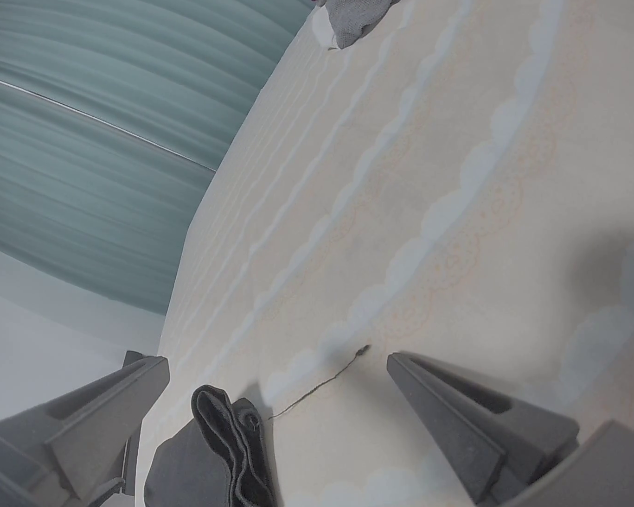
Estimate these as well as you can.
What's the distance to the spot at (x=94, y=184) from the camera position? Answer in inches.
roughly 46.5 inches
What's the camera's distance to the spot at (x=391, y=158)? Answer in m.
roughly 0.140 meters
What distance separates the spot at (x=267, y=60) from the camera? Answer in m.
roughly 1.131 meters
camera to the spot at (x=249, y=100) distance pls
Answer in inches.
roughly 48.9 inches
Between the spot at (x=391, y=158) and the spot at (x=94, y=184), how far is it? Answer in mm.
roughly 1925 millimeters
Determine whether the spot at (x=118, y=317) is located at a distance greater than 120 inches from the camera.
no
